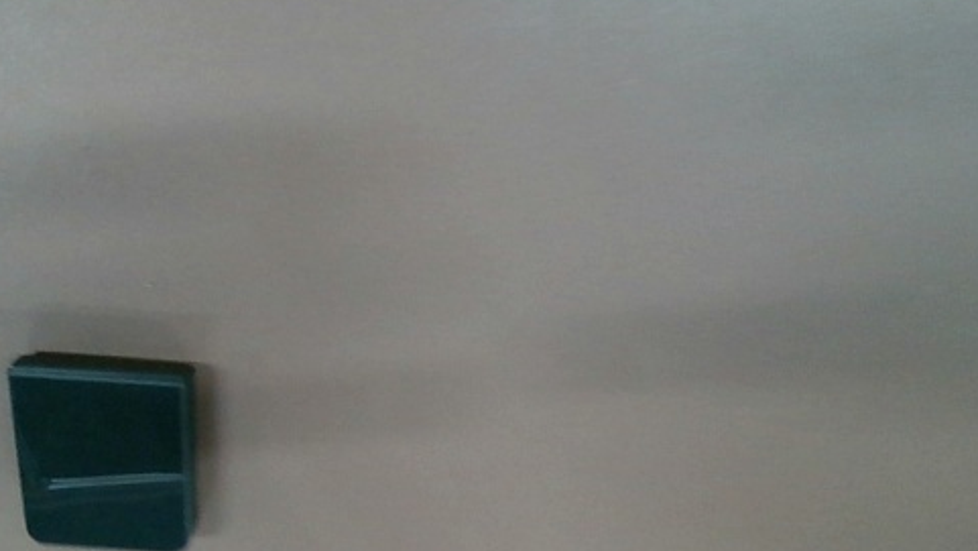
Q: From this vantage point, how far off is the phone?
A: 12.4 inches
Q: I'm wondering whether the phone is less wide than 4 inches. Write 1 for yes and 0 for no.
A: 1
